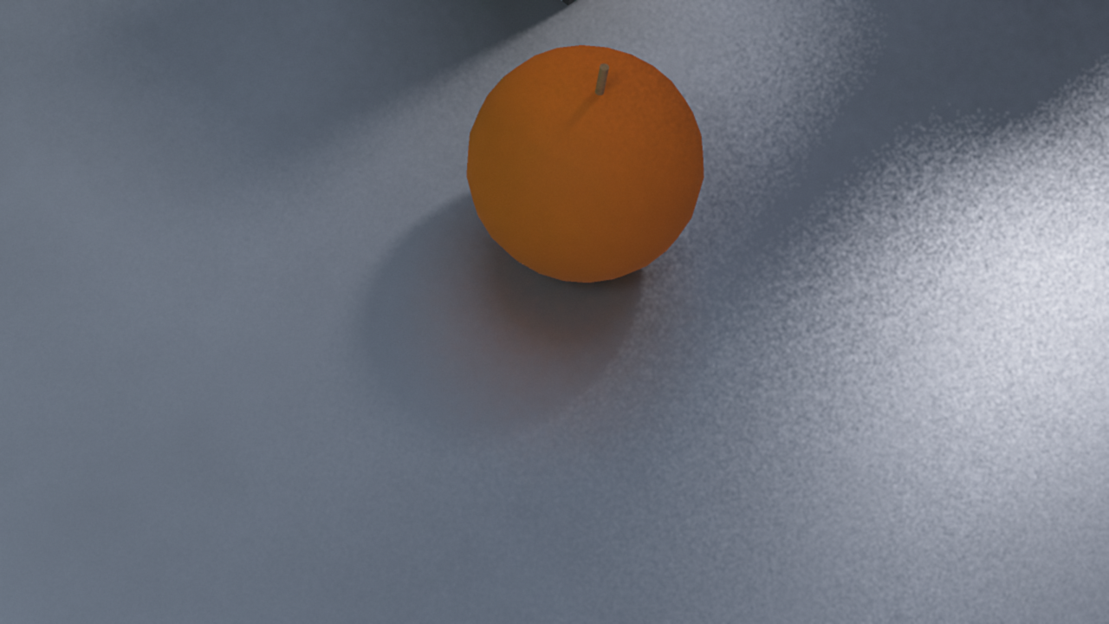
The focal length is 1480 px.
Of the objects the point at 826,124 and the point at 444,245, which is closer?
the point at 444,245

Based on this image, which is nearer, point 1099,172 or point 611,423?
point 611,423

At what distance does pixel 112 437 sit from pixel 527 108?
5.70 inches

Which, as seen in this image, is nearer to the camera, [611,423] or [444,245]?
[611,423]

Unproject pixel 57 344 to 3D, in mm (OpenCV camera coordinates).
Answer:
(-140, 9, 418)

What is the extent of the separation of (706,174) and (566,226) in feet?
0.29

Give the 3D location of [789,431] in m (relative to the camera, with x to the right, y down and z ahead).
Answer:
(0.068, 0.034, 0.428)

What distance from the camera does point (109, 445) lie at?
0.40 m

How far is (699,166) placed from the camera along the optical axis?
420 mm

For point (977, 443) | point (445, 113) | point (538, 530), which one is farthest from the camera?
point (445, 113)

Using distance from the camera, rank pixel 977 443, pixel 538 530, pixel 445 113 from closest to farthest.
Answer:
pixel 538 530
pixel 977 443
pixel 445 113

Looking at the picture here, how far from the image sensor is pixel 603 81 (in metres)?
0.40

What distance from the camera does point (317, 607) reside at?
0.39 meters

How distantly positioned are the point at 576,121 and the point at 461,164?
0.249 feet

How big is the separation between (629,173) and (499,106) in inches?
1.68

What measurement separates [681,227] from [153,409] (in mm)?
157

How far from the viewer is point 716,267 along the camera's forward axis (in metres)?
0.46

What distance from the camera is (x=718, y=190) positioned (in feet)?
1.55

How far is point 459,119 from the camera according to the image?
478mm

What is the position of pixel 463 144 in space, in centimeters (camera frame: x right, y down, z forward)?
(-2.9, -5.4, 47.2)

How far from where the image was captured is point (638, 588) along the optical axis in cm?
39.7

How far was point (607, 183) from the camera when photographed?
1.312 ft

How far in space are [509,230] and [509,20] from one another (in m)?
0.12
